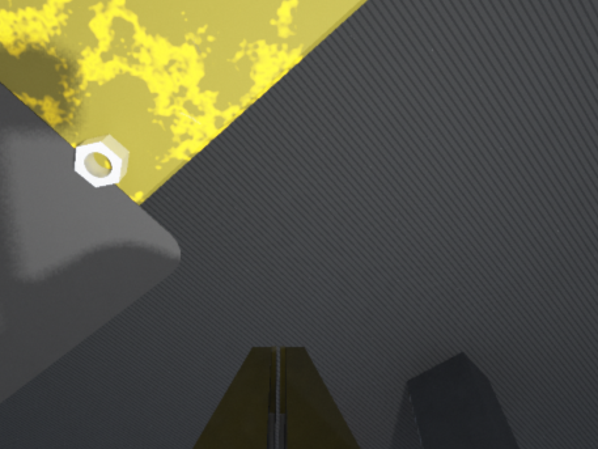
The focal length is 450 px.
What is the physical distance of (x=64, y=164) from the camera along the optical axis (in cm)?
20.2

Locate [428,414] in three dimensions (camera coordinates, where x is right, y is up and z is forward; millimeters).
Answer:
(421, -618, 1489)

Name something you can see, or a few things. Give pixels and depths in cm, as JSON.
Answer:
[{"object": "nut", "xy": [96, 169], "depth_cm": 19.8}]

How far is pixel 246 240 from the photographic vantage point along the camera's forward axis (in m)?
1.343

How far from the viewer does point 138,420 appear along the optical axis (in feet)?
5.836

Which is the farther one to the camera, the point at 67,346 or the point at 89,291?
the point at 67,346

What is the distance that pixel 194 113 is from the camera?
19.0 centimetres

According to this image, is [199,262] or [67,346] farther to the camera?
[199,262]

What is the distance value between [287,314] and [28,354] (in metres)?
1.252

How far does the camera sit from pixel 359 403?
1711mm

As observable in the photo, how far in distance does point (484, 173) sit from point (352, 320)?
0.626m

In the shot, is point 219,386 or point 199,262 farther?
point 219,386

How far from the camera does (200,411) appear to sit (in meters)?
1.746

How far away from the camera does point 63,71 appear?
0.596 feet

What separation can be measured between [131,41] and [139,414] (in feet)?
6.126

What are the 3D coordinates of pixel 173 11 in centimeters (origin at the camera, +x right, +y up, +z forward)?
(-4.9, 8.3, 17.0)

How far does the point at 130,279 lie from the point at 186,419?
1.739 meters

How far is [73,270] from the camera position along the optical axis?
0.764ft
